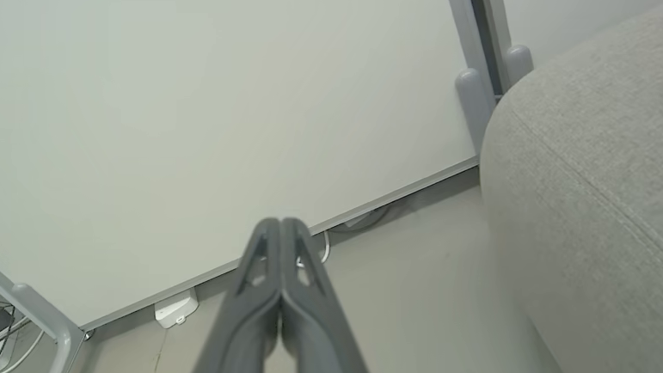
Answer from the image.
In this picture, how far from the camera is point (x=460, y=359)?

59.1 centimetres

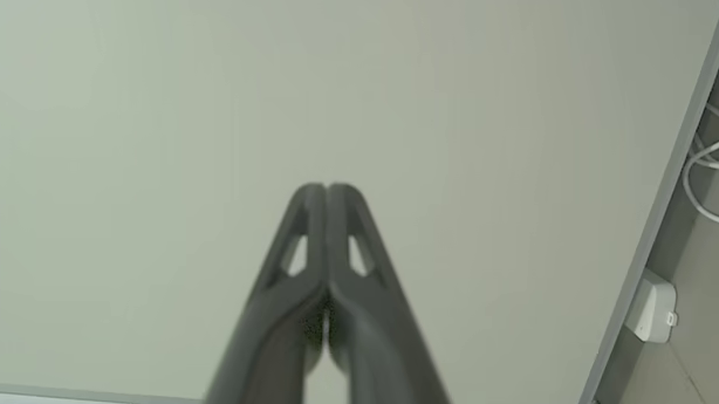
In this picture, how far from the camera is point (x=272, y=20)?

65.2 centimetres

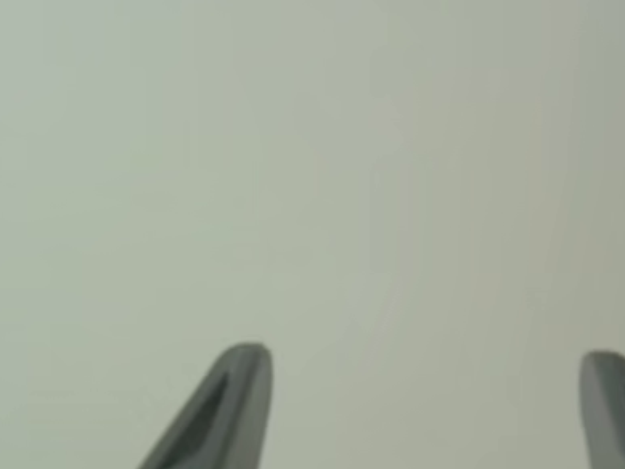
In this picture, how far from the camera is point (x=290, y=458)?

82.5 centimetres

